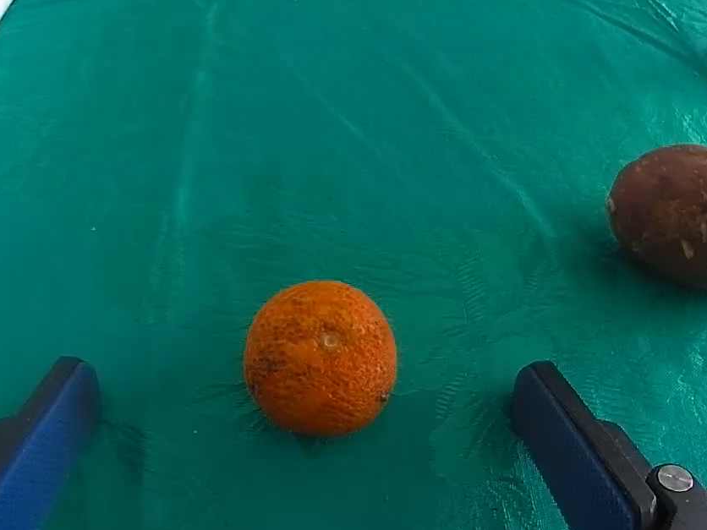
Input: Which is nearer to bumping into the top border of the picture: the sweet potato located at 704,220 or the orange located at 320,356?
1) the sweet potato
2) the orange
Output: 1) the sweet potato
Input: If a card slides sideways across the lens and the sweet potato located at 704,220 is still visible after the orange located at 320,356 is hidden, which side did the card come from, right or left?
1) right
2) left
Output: 2) left
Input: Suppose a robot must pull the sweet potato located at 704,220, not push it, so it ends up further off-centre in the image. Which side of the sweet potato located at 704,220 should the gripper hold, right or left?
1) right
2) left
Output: 1) right
